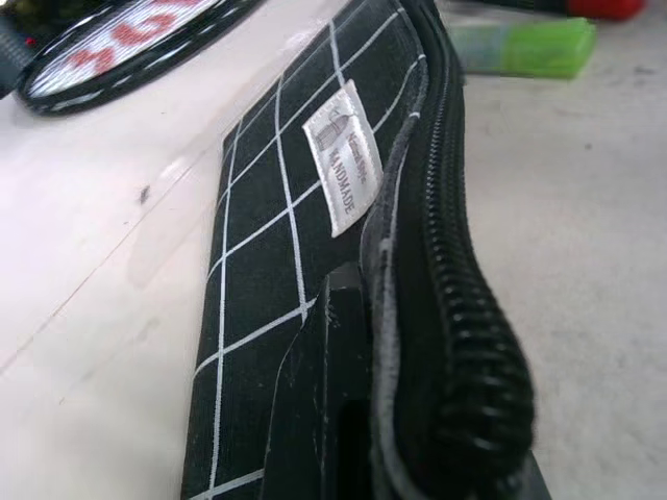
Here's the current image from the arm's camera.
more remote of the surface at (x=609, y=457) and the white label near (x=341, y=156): The white label near (x=341, y=156)
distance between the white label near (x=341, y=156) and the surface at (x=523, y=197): 0.073 m
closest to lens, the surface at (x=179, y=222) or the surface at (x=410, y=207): The surface at (x=410, y=207)
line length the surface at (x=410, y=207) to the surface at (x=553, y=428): 0.077 m
